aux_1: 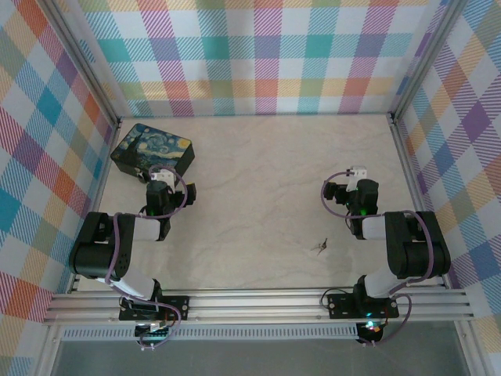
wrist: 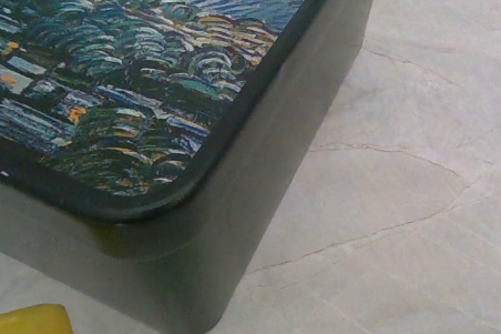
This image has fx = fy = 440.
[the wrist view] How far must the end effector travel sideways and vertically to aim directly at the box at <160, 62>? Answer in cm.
For a straight-on approach to the box at <160, 62>, shift the end effector 2.7 cm left and 5.2 cm up.
